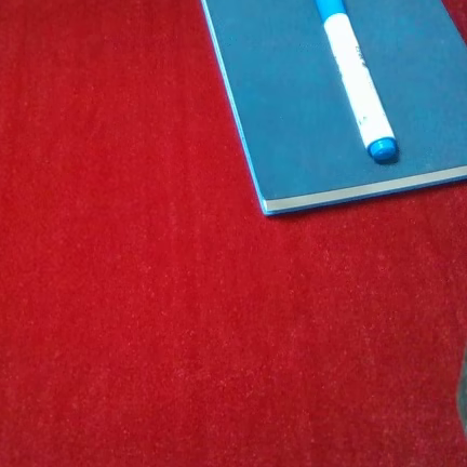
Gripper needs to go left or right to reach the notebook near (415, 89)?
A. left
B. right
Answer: B
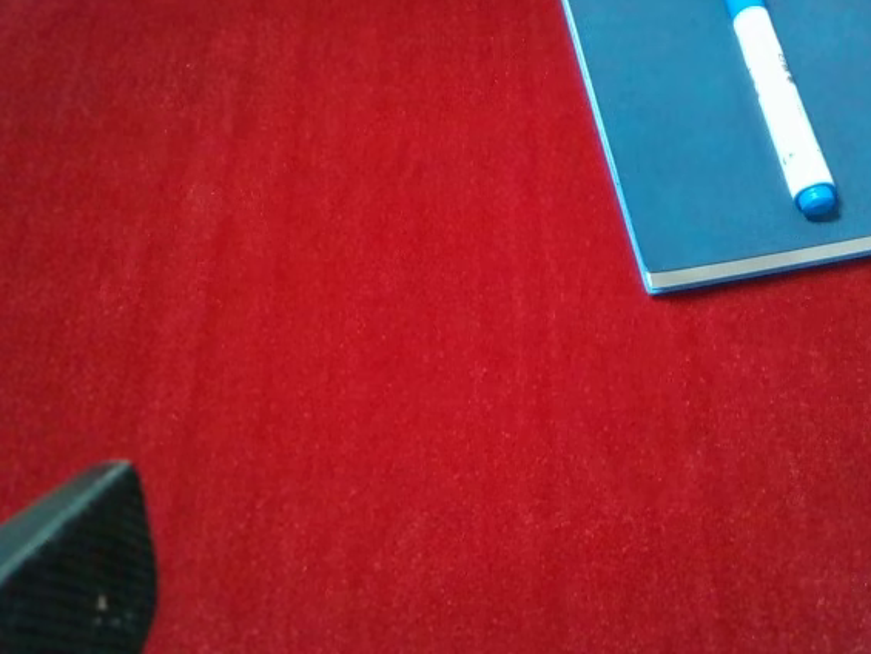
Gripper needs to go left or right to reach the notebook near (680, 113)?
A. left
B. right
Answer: B
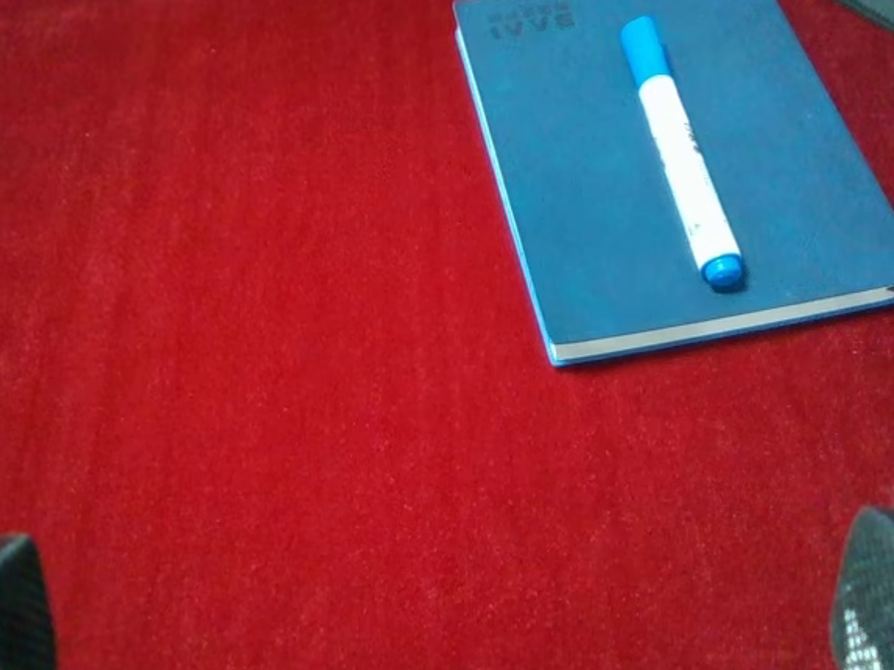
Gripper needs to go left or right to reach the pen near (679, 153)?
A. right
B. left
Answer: A
